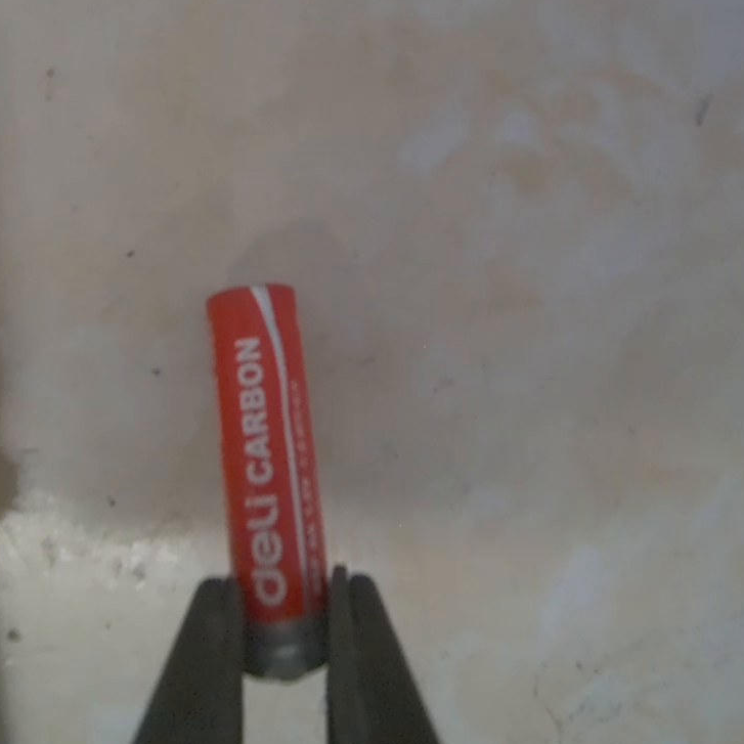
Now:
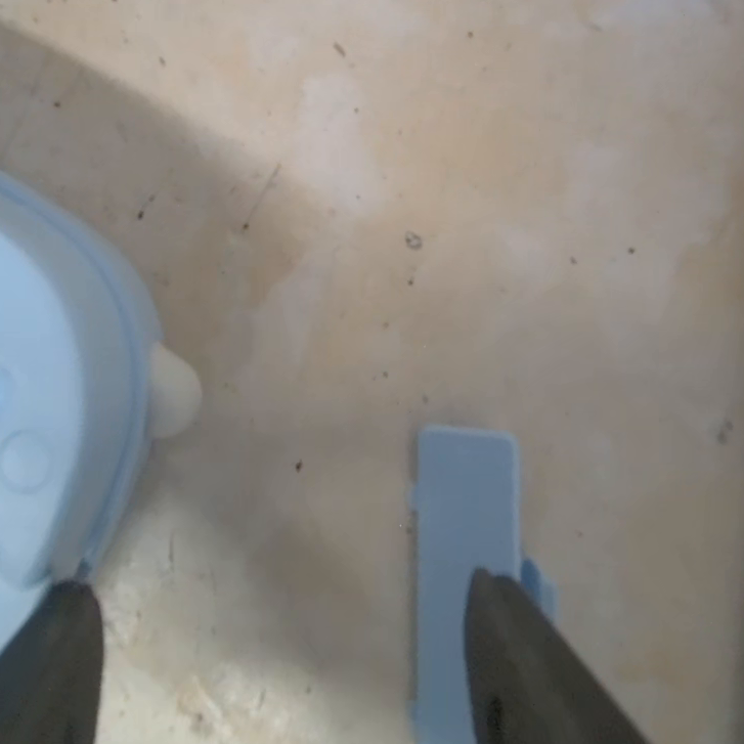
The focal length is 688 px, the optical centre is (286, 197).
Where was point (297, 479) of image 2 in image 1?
out of view
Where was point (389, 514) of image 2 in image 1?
out of view
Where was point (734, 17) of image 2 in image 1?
out of view
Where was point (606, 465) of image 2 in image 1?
out of view
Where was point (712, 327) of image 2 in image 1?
out of view
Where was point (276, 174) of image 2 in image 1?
out of view
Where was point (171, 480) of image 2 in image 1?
out of view
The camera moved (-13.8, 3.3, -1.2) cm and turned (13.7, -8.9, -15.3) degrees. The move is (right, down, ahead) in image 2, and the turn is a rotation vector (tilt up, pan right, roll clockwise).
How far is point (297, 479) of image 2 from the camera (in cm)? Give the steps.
Match in image 1: out of view, so can't triangulate
Depth ≈ 11.8 cm
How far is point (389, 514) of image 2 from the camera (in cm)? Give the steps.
Match in image 1: out of view, so can't triangulate
Depth ≈ 11.7 cm
